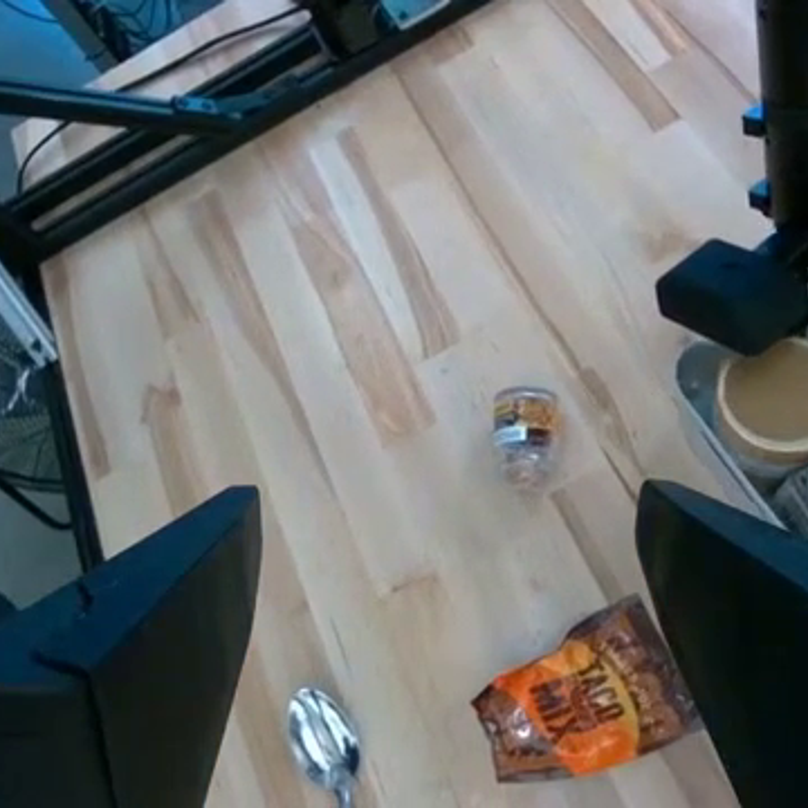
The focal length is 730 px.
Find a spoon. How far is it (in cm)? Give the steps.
Position in the image: (322, 730)
Opposite edges: (290, 747), (357, 747)
Span in the image = 357 − 290 = 67 px
Physical span ≈ 4.2 cm
Depth = focal length × physical span ÷ span in the image = 730 × 4.2 ÷ 67 = 45.8 cm
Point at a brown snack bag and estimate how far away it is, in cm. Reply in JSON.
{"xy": [586, 708], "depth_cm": 41.3}
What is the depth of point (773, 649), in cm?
7.5
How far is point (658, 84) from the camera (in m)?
0.556
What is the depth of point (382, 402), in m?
0.530
